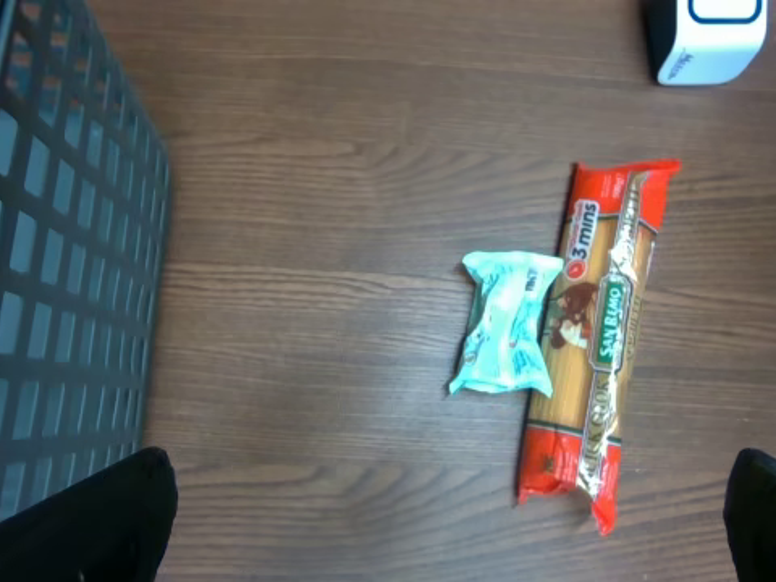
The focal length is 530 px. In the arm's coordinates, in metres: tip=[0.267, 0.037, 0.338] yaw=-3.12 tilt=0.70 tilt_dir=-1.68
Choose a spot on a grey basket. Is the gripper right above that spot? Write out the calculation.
Grey basket: pixel (46, 172)
Spot straight below the gripper: (394, 430)
Gap right in the image ~ -0.179 m
Gap up in the image ~ 0.124 m
Image right, in the arm's axes = (cos(yaw), sin(yaw)) = (cos(-3.12), sin(-3.12)) = (-1.000, -0.022)
Image up, in the arm's axes = (-sin(yaw), cos(yaw)) = (0.022, -1.000)
Move = gap right * image right + gap up * image up = -0.179 * (-1.000, -0.022) + 0.124 * (0.022, -1.000) = (0.182, -0.120) m
Target = tip + move = (0.267, 0.037) + (0.182, -0.120) = (0.449, -0.083) m
Length of the move = sqrt(0.182**2 + (-0.120)**2) = 0.218 m
Lined up (within 0.02 m)? 0.218 >= 0.02, so no
